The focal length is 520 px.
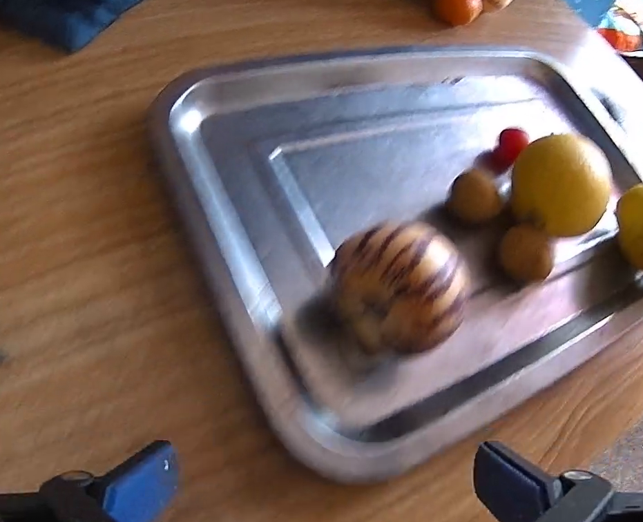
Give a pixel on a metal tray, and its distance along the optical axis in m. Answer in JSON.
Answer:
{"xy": [213, 203], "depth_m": 0.210}

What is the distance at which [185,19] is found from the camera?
0.913 ft

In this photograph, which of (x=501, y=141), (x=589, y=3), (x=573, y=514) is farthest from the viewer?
(x=589, y=3)

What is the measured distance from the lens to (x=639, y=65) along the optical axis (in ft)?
4.742

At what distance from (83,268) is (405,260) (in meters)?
0.124

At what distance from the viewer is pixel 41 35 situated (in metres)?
0.240

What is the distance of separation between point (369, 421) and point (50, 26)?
0.264 metres

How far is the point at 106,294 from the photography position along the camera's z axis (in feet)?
0.615

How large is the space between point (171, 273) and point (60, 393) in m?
0.064

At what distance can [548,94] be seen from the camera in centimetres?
33.8

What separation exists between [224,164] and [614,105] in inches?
13.04

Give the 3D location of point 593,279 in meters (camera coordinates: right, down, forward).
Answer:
(0.153, 0.007, 0.261)

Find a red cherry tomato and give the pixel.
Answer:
[512, 142]

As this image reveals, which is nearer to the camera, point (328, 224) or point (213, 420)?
point (213, 420)

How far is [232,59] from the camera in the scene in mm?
270

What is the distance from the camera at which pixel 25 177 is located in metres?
0.202

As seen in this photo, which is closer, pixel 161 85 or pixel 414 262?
pixel 414 262

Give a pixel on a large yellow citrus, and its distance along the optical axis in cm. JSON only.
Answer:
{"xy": [561, 183], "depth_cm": 22.7}

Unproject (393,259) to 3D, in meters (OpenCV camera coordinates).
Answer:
(0.025, -0.001, 0.175)

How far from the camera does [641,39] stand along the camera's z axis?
129.1 cm

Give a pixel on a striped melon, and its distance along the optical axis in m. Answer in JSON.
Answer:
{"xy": [398, 288], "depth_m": 0.173}
